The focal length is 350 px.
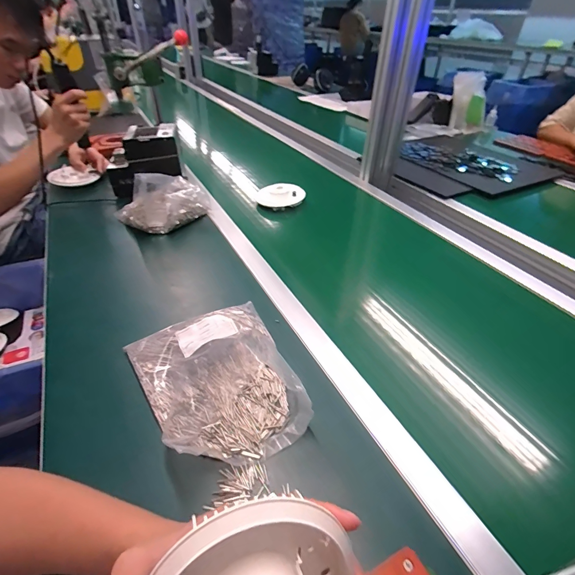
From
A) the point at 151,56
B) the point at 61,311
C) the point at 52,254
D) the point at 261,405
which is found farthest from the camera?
the point at 151,56

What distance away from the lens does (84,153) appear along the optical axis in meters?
0.96

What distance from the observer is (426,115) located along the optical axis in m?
1.61

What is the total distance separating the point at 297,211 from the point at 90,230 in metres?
1.18

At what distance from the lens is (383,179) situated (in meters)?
1.08

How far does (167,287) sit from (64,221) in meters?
0.39

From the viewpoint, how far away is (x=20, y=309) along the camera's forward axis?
3.372 feet

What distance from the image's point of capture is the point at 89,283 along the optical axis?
66.3cm

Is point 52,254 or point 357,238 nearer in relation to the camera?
point 52,254

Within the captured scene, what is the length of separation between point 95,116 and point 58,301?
1350 millimetres

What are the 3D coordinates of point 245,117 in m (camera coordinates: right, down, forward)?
(-0.258, -1.038, 2.104)

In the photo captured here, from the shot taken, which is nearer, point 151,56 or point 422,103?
point 151,56

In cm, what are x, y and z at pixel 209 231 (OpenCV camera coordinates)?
(-18.1, -13.0, 80.3)

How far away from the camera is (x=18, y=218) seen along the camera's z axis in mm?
1053

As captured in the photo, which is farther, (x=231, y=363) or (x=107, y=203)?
(x=107, y=203)

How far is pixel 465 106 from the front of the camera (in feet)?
5.04

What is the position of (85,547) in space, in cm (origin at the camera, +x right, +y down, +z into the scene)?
(-16.1, 20.7, 27.5)

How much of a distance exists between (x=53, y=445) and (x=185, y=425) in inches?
6.74

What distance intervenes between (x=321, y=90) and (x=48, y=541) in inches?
101.05

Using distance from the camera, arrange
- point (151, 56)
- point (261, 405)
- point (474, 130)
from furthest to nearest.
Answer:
point (474, 130)
point (151, 56)
point (261, 405)

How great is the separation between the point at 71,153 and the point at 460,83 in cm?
155.4

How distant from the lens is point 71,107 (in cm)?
87.3

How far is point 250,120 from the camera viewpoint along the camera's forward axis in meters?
2.07
